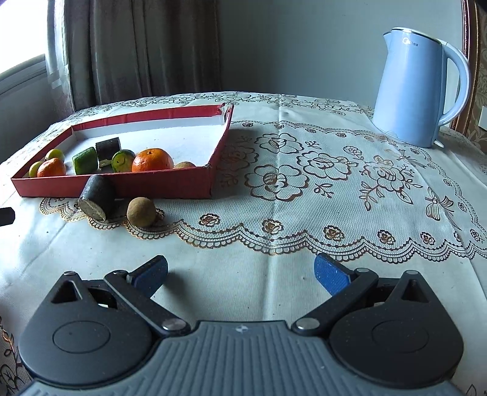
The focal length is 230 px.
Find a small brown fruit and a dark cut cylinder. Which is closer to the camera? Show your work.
Small brown fruit: at (184, 164), depth ≈ 20.5 cm
Dark cut cylinder: at (97, 196), depth ≈ 17.6 cm
Depths: 17.6 < 20.5
Answer: dark cut cylinder
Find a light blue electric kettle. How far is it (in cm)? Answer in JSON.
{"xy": [414, 88], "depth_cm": 28.7}
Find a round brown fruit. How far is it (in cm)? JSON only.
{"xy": [141, 211], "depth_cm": 17.2}
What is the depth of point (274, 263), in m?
0.155
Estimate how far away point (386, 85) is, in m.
0.340
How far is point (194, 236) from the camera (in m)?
0.175
